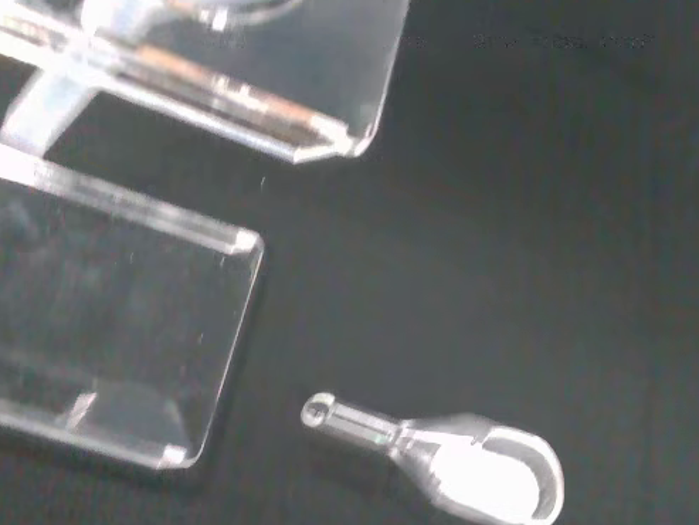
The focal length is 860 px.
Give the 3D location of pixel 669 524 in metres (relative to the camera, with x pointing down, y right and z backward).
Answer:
(0.109, 0.134, -0.360)

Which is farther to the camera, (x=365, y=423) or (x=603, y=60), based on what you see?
(x=603, y=60)

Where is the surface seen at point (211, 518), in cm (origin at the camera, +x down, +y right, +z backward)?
(8.9, -4.7, -30.4)

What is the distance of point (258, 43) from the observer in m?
0.165

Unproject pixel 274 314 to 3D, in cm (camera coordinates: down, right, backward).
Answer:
(2.1, -3.0, -34.5)

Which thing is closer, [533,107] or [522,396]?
[522,396]

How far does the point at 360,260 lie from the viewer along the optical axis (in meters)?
0.368

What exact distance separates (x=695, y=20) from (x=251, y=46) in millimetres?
430

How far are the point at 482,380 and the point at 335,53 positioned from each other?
221mm

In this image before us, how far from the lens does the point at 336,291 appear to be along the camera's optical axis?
0.358 meters

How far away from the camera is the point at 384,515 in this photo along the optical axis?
1.062 ft

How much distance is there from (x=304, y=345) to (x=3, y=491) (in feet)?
0.380

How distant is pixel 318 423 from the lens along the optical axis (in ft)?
1.085

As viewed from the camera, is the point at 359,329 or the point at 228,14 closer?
the point at 228,14

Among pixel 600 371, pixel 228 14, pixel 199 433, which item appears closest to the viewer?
pixel 228 14

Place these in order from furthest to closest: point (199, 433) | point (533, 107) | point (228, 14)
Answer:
1. point (533, 107)
2. point (199, 433)
3. point (228, 14)

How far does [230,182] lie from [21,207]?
0.265ft

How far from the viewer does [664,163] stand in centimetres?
45.3

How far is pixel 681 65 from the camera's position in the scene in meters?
0.492

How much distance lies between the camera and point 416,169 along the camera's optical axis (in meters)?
0.399

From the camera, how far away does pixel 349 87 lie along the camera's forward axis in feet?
0.544

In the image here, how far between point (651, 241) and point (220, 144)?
21.6 cm

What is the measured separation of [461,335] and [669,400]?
4.07 inches
